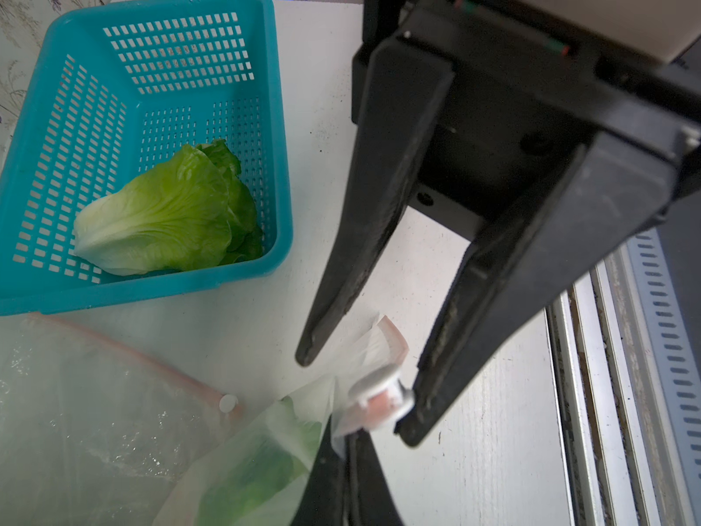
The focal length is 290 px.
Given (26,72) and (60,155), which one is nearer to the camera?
(60,155)

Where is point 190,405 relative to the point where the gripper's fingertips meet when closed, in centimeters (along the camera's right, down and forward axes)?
(-16.2, 8.6, 20.4)

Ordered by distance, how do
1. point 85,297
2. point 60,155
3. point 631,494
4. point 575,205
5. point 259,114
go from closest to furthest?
point 575,205, point 85,297, point 631,494, point 60,155, point 259,114

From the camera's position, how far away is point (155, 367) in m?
0.312

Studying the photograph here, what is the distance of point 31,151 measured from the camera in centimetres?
28.8

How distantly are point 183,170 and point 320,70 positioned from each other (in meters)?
0.295

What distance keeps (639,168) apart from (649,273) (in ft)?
1.340

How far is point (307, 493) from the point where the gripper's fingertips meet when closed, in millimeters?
33

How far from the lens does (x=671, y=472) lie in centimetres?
28.3

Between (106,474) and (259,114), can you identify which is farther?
(259,114)

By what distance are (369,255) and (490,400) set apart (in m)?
0.289

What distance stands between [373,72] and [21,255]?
359mm

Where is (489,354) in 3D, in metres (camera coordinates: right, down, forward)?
(0.036, 0.023, 0.078)

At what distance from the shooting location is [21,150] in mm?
281

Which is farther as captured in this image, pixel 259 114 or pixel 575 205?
pixel 259 114

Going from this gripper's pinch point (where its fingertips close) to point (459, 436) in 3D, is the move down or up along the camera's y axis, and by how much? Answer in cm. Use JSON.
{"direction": "down", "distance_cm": 11.1}

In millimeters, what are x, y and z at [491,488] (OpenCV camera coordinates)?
(132, 198, 280)

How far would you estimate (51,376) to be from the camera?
309 mm

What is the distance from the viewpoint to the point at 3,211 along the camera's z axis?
0.850 feet

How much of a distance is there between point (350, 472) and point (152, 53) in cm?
51.5

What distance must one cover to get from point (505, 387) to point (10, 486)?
490 mm

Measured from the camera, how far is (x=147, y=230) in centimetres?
27.5

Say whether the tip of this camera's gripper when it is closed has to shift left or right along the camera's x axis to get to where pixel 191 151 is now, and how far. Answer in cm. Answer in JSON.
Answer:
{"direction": "left", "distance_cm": 15.0}

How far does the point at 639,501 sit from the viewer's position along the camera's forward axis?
279 millimetres

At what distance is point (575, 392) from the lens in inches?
12.16

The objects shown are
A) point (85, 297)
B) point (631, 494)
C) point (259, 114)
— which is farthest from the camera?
point (259, 114)

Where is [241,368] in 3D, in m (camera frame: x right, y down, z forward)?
(-0.116, 0.104, 0.313)
